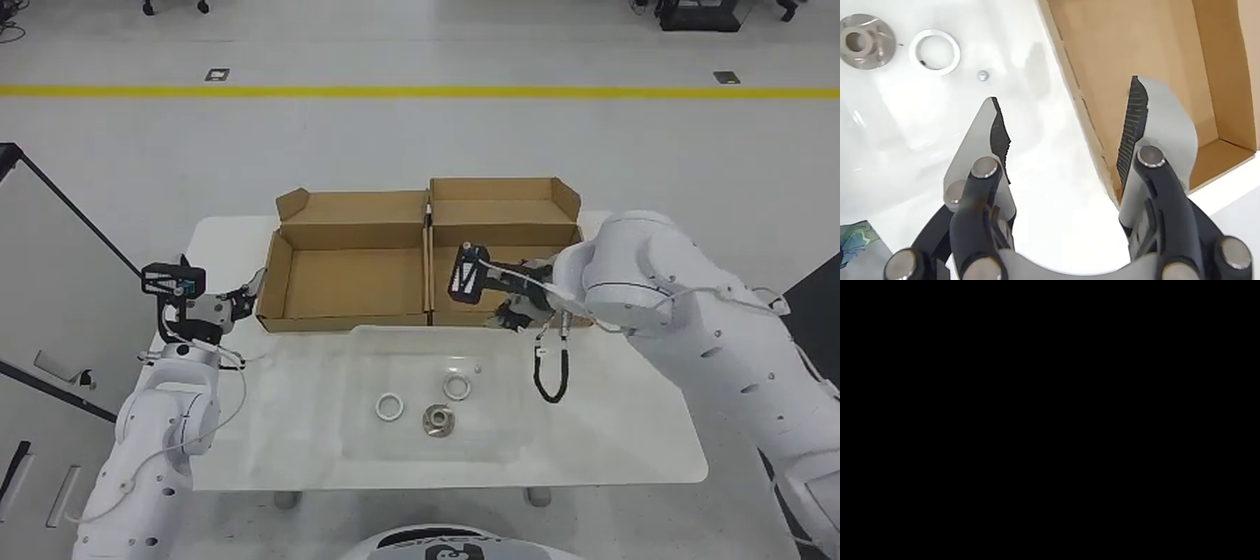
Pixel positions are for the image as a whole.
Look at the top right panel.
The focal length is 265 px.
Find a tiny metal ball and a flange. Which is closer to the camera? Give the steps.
Tiny metal ball: pixel (983, 74), depth ≈ 30.6 cm
Flange: pixel (864, 42), depth ≈ 25.3 cm
Depths: 25.3 < 30.6
Closer to the camera: flange
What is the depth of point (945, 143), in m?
0.313
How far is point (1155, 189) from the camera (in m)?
0.078
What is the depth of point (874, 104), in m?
0.284
